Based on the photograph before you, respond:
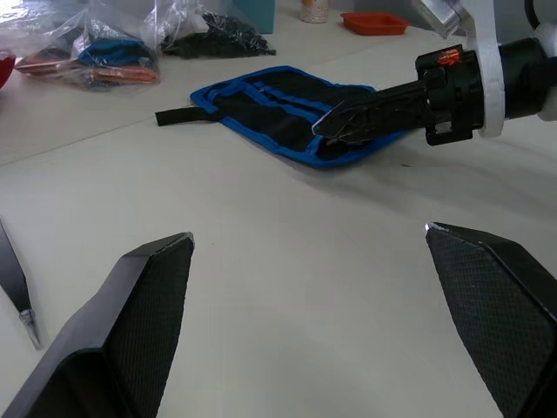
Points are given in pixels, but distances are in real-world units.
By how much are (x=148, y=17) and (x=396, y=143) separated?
0.375 metres

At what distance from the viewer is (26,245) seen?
191 mm

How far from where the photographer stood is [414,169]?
279 millimetres

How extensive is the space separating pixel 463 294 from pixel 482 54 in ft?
0.572

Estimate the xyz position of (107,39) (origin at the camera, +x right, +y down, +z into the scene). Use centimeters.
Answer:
(-18.5, -18.3, 36.5)

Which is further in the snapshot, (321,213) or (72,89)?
(72,89)

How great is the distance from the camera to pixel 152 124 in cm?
31.9

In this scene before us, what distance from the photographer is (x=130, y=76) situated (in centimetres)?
37.9

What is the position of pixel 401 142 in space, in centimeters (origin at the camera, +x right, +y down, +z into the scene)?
(11.2, -6.0, 31.0)

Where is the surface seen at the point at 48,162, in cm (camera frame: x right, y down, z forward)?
(-17.5, -3.5, 25.8)

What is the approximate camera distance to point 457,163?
0.289 metres

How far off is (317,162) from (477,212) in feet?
0.393

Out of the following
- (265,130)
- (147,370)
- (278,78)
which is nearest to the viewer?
(147,370)

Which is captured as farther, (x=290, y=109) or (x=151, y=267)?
(x=290, y=109)

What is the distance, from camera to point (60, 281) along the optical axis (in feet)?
0.572

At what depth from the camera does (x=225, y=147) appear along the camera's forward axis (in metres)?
0.290

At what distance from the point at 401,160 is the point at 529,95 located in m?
0.101

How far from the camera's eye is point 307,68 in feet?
1.525

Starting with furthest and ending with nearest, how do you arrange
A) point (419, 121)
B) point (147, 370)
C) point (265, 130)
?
point (265, 130) > point (419, 121) > point (147, 370)

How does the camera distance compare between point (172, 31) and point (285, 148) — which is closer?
point (285, 148)

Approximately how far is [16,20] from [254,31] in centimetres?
28.6

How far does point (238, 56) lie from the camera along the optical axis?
485mm

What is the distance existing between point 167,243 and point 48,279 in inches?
5.20
